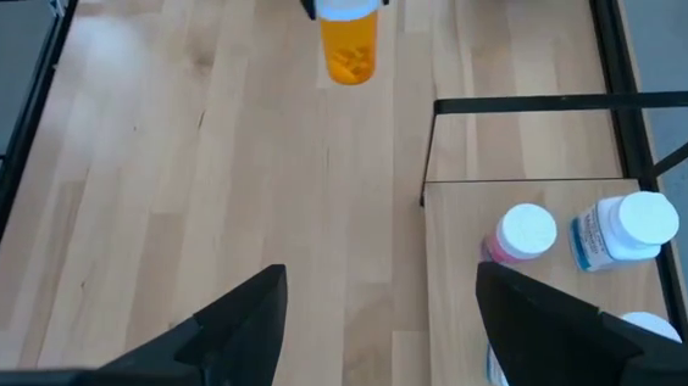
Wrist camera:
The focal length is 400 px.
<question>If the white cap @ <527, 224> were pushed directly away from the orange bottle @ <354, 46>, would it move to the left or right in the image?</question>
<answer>right</answer>
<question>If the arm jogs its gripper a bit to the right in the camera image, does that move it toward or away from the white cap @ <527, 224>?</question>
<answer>toward</answer>
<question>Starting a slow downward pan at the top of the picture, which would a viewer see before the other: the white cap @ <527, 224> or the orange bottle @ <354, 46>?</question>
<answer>the orange bottle</answer>
